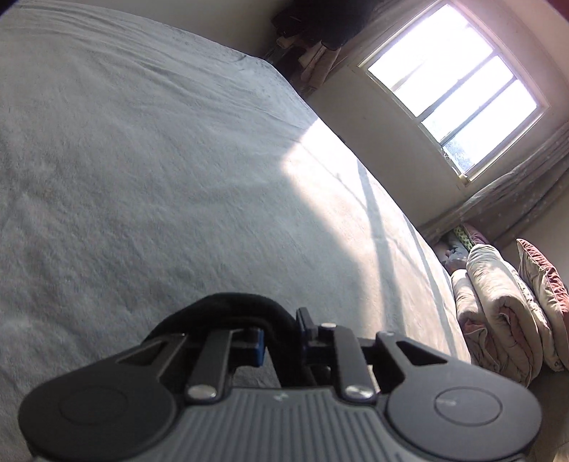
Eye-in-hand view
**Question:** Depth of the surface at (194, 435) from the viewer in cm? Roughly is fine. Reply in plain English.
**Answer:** The surface at (194, 435) has a depth from the camera of 4 centimetres.

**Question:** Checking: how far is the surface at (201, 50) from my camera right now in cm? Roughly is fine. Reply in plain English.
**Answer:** Relative to the camera, the surface at (201, 50) sits at a depth of 67 centimetres.

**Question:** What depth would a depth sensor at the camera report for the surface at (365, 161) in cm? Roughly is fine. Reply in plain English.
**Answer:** The surface at (365, 161) appears at a camera distance of 212 centimetres.

